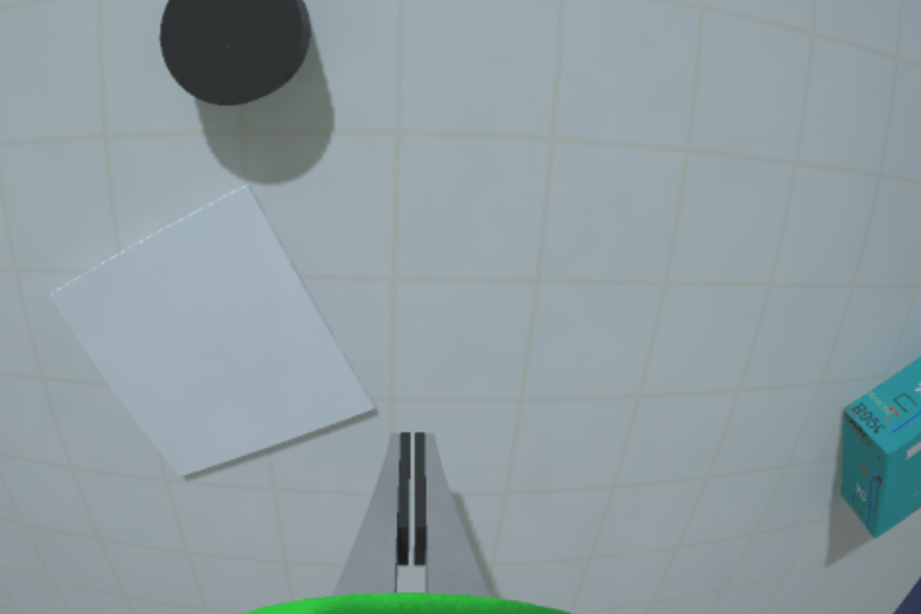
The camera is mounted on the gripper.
How much more forward travel do the fingers need to be level with the cap? Answer in mm. Return JSON.
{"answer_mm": 11}
gripper to the cap: go left or go right? Return JSON.
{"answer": "left"}
Lateral offset direction of pixel (x=196, y=407) relative to the TCP: left or right? Return JSON.
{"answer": "left"}
Does pixel (x=699, y=395) sit on the left-hand side of the gripper in this picture? Return JSON.
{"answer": false}
how far ahead along the gripper direction is pixel (x=196, y=407)
Answer in mm. Return JSON.
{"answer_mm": 20}
Pixel (x=699, y=395): how far in front of the fingers, along the direction the hand points? Answer in mm. Return JSON.
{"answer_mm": 27}
